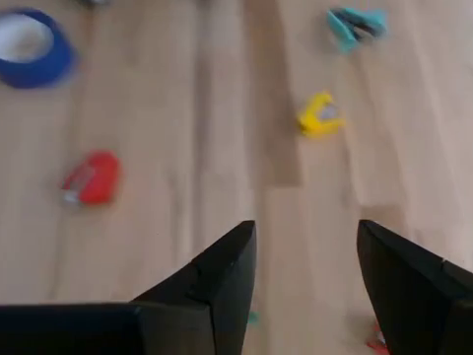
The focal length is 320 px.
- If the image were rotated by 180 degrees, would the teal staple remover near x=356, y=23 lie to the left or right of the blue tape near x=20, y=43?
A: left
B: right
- A: left
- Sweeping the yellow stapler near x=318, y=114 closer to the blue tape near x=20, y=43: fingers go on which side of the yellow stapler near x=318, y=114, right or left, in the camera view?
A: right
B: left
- A: right
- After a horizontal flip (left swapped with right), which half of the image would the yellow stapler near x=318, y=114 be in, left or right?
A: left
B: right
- A: left
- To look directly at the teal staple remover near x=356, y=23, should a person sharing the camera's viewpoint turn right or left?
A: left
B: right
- B: right
